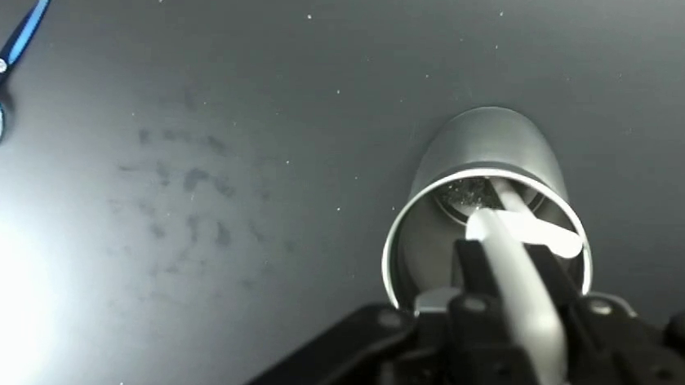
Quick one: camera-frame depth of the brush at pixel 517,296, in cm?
roughly 13.2 cm
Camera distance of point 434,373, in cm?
roughly 11.9 cm
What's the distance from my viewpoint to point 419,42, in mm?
roughly 452 mm
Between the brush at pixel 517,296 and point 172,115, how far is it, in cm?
roughly 43.1 cm
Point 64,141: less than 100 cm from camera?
yep
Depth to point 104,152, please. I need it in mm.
roughly 537 mm
